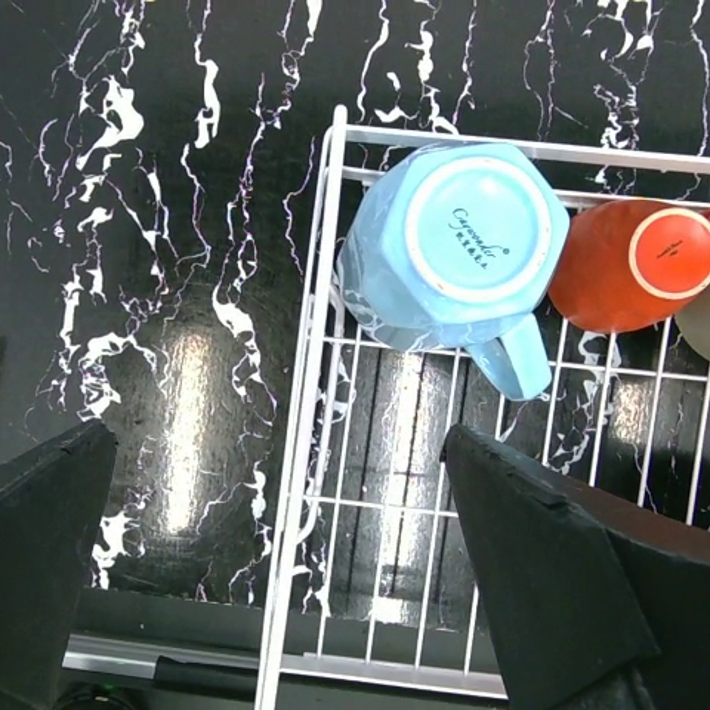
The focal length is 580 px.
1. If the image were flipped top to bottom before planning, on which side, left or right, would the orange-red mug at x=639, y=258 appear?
Right.
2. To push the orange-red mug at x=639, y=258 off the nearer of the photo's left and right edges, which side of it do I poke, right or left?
Left.
